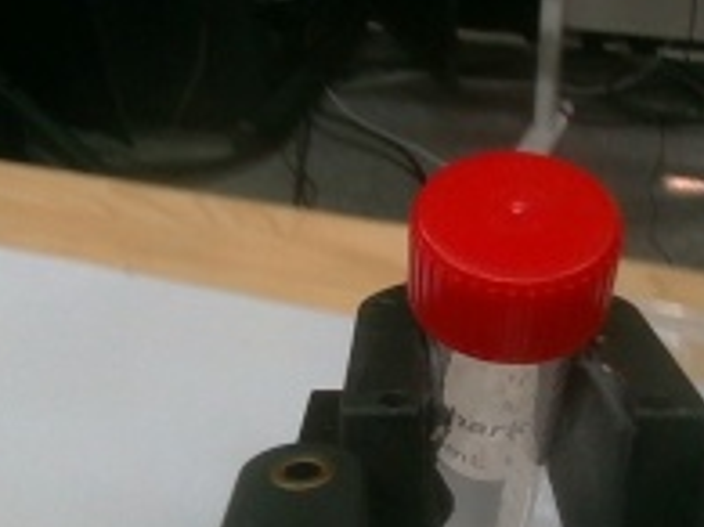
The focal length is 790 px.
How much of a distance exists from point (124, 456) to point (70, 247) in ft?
0.600

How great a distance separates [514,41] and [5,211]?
185.4cm

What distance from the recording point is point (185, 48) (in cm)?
151.4

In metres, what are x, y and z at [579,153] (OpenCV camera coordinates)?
(0.479, -0.230, 1.625)

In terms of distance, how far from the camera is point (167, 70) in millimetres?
1542

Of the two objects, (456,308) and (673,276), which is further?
(673,276)

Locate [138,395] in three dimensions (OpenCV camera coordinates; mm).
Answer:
(-83, 52, 314)

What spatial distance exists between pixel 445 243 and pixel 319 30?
192.0 centimetres

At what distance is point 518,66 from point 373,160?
0.565 m

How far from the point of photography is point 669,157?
1585 mm

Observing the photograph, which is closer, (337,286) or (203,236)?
(337,286)

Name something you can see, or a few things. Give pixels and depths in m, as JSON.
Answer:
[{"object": "upright red-capped tube", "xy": [510, 312], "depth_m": 0.063}]

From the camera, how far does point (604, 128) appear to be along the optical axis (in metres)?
1.697

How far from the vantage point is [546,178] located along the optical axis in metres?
0.070

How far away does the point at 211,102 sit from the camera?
159.6 cm

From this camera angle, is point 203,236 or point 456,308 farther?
point 203,236

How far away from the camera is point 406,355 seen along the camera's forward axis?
7.3 centimetres

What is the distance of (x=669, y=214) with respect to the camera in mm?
1425
